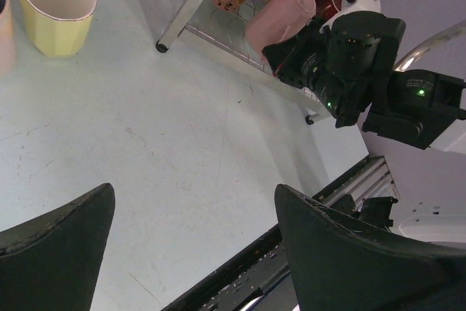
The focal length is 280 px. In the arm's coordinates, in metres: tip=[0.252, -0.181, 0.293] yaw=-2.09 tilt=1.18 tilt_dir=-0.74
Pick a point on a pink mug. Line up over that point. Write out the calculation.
Pink mug: pixel (285, 15)
Where the gripper would land: (99, 211)
Error right in the image ≈ 0.249 m
Error up in the image ≈ 0.322 m
Image right, in the arm's axes = (cos(yaw), sin(yaw)) = (cos(-2.09), sin(-2.09)) = (-0.496, -0.868)
Image up, in the arm's axes = (-sin(yaw), cos(yaw)) = (0.868, -0.496)
Move = error right × image right + error up × image up = 0.249 × (-0.496, -0.868) + 0.322 × (0.868, -0.496) = (0.156, -0.376) m
Goal = tip + move = (0.252, -0.181) + (0.156, -0.376) = (0.408, -0.557) m
Length of the move = √(0.156² + (-0.376)²) = 0.407 m
Lined up before the move (within 0.02 m)? 0.407 ≥ 0.02, so no
